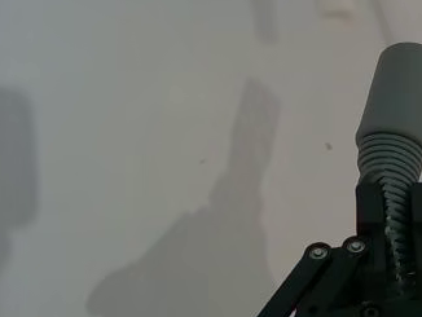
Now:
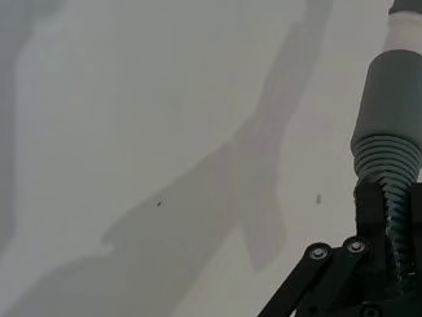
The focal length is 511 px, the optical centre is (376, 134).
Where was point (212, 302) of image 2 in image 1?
[267, 237]
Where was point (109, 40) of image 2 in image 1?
[120, 78]
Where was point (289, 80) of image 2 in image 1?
[257, 67]
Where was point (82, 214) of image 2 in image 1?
[150, 198]
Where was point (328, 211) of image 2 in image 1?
[327, 153]
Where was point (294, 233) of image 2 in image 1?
[308, 175]
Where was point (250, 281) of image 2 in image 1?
[289, 217]
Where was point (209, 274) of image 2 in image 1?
[256, 218]
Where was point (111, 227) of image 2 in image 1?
[174, 202]
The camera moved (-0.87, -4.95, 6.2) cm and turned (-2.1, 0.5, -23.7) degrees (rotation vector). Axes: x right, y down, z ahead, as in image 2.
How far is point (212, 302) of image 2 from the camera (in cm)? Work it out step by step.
Same point in image 1: (267, 237)
Lens distortion: small
With the camera's turn undone = (267, 237) rotated by (2.1, -0.5, 23.7) degrees = (235, 165)
Shift in y = 165 - 302 = -137 px
Pixels from centre = 165 - 134 = 31 px
Depth = (focal length · move down - pixels from centre · move ahead) / shift = (511 · (-4.95) - 31 · 6.2) / (-137) = (-2529.45 - 192.2) / (-137) = -2721.65 / (-137) = 19.9 cm
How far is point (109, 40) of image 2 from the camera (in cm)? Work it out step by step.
Same point in image 1: (120, 78)
Lens distortion: small
With the camera's turn undone = (120, 78) rotated by (2.1, -0.5, 23.7) degrees = (161, -41)
Shift in y = -41 - 40 = -81 px
Pixels from centre = -41 - 134 = -175 px
Depth = (focal length · move down - pixels from centre · move ahead) / shift = (511 · (-4.95) - (-175) · 6.2) / (-81) = (-2529.45 - (-1085)) / (-81) = -1444.45 / (-81) = 17.8 cm
